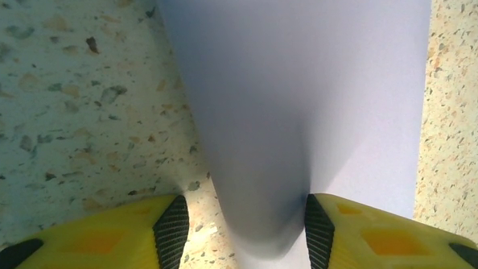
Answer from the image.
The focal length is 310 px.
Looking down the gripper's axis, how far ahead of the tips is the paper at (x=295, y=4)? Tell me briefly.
About 17 mm along the axis.
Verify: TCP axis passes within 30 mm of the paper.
no
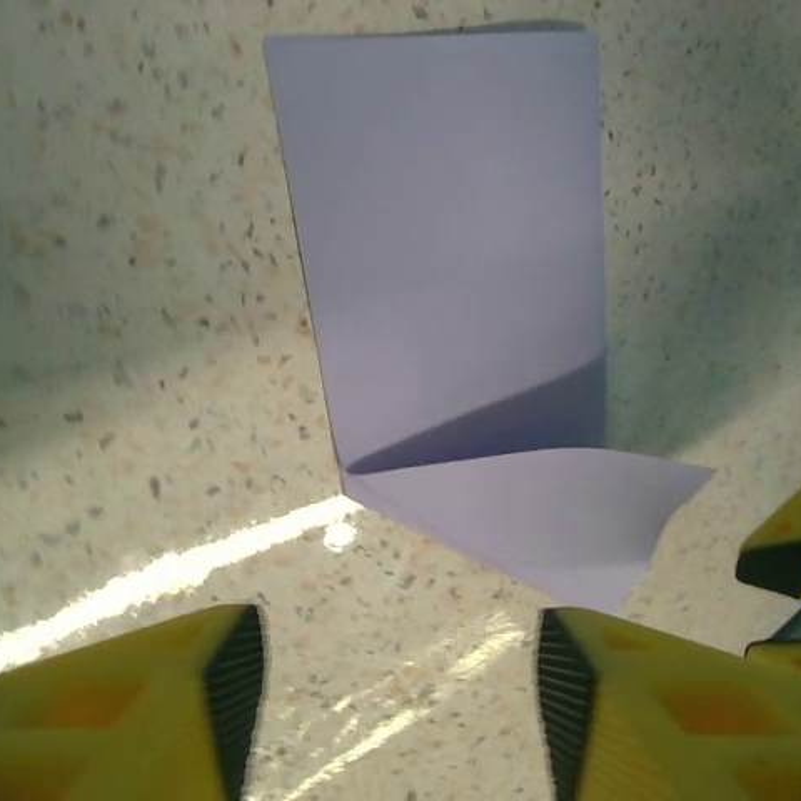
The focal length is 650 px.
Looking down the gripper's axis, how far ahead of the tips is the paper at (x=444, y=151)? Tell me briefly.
About 105 mm along the axis.
